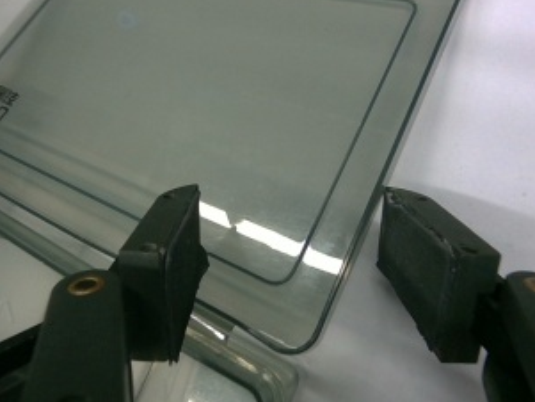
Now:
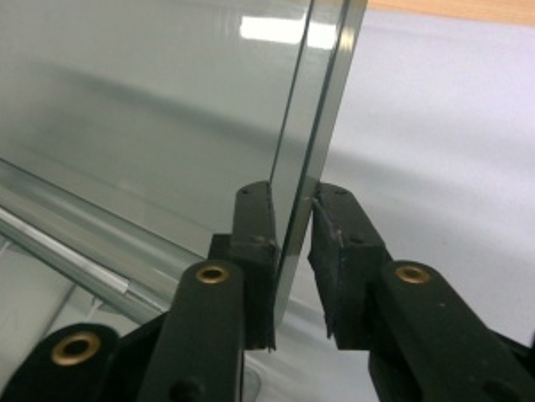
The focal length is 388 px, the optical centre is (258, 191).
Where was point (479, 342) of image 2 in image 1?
on the gripper
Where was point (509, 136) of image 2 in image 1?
out of view
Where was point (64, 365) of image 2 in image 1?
on the gripper
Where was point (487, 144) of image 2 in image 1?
out of view
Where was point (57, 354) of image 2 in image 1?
on the gripper
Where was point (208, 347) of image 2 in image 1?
on the gripper
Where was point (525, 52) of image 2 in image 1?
out of view
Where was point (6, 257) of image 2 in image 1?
out of view
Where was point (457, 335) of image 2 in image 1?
on the gripper
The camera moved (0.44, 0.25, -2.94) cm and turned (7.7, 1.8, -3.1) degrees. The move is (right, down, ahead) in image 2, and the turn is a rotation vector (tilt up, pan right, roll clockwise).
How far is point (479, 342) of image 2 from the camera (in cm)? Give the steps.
In image 1: it moves with the camera, so can't triangulate
Depth by eye: about 5.3 cm
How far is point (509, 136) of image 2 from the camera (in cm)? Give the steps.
In image 1: out of view, so can't triangulate
Depth by eye: about 14.7 cm
